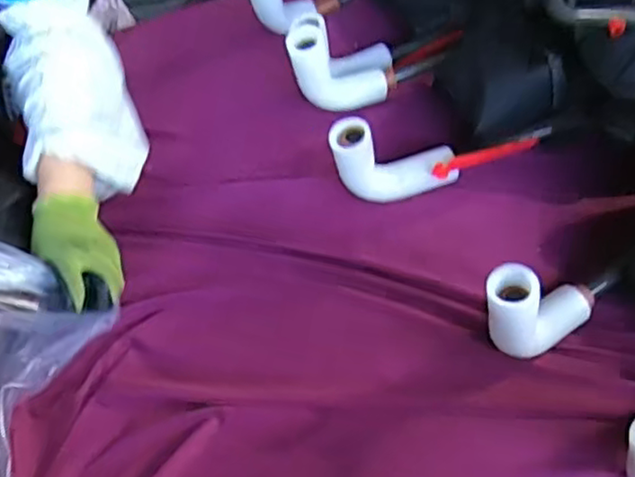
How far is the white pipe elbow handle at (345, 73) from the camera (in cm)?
95.2
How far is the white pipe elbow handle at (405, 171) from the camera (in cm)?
87.0
